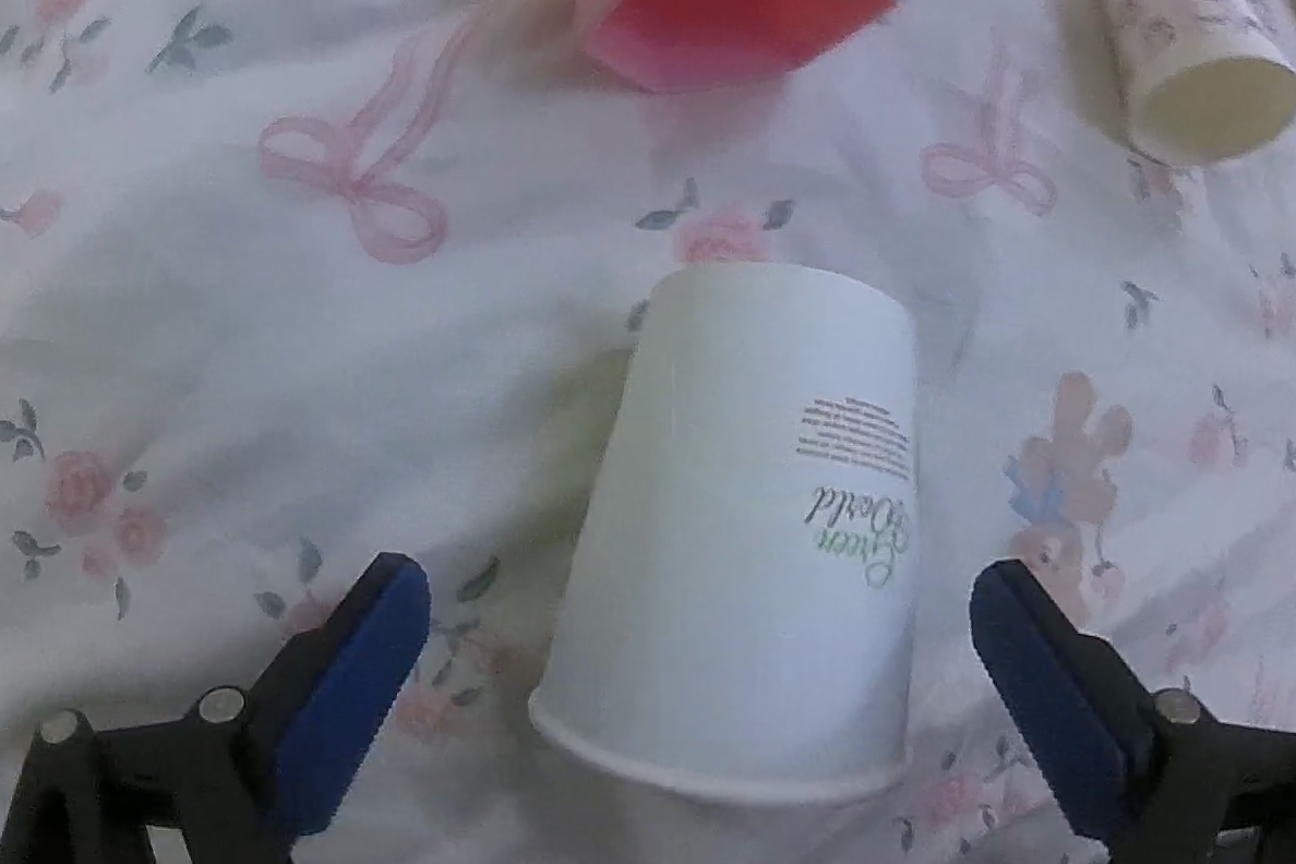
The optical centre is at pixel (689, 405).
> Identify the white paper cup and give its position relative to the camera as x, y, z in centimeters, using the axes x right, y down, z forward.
(0.7, 2.3, 9.3)
